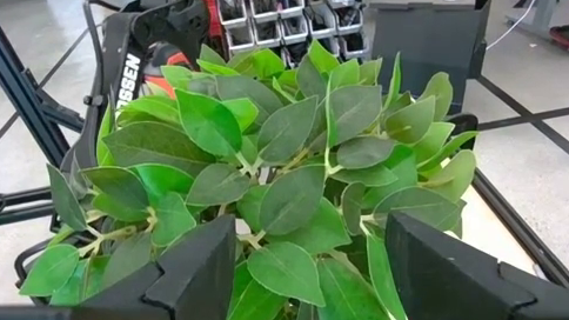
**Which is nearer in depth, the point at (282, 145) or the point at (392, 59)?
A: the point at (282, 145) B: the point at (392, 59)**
A

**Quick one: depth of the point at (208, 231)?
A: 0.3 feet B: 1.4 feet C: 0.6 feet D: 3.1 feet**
A

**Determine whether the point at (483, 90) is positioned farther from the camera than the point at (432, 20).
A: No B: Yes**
B

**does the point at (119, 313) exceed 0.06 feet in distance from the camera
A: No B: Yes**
B

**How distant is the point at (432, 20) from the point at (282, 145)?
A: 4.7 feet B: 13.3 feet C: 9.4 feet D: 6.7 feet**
D

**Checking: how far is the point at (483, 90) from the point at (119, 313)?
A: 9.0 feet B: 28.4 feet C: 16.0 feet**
A

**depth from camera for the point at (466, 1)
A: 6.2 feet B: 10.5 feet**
A

